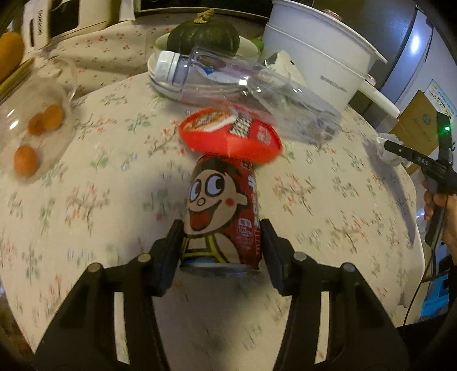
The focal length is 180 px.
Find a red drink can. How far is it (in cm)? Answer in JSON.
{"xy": [221, 244], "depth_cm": 8.5}
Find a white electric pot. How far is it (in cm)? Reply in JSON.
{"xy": [334, 58], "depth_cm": 17.2}
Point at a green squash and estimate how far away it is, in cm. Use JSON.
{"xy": [205, 31], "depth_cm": 15.6}
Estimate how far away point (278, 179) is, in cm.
18.2
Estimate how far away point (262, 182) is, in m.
0.18
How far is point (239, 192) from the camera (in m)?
0.11
